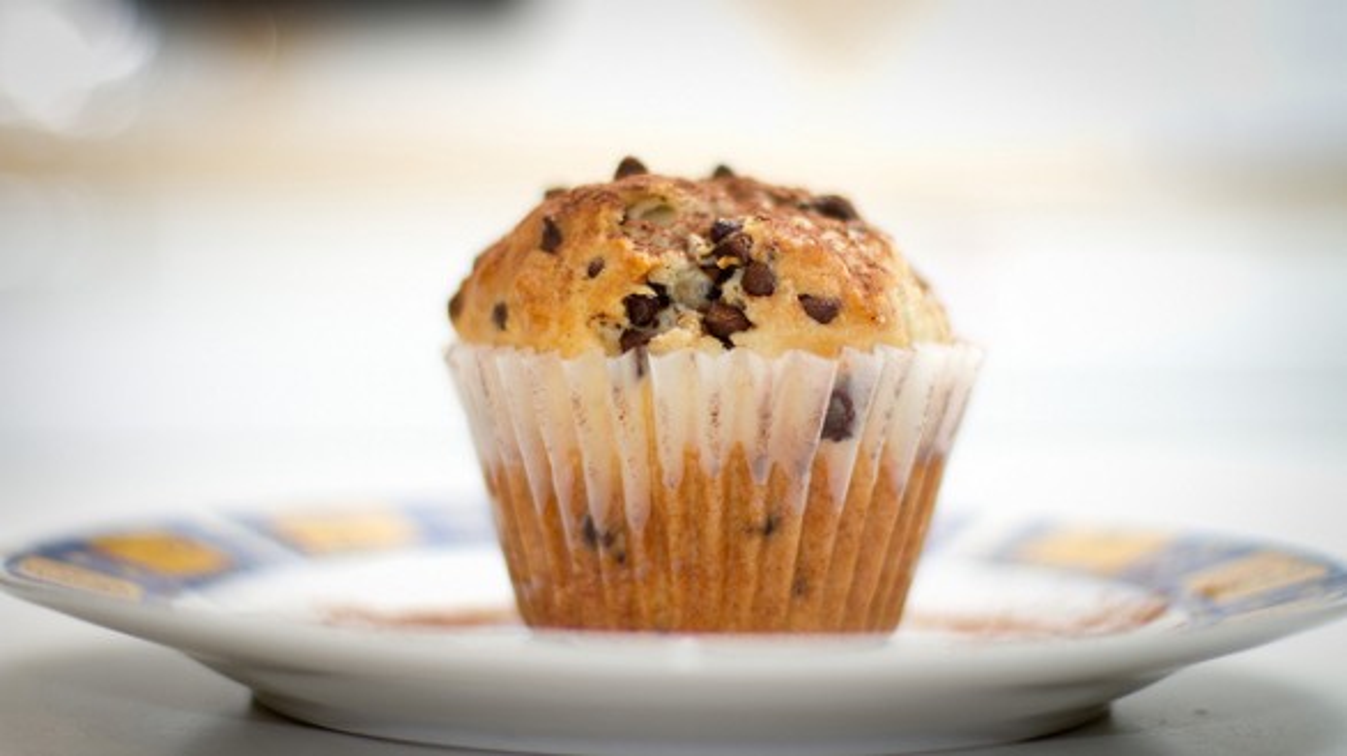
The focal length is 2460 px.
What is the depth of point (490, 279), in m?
0.345
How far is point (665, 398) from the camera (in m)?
0.326
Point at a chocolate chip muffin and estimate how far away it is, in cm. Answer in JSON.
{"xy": [706, 407], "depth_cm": 32.6}
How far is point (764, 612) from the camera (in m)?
0.334
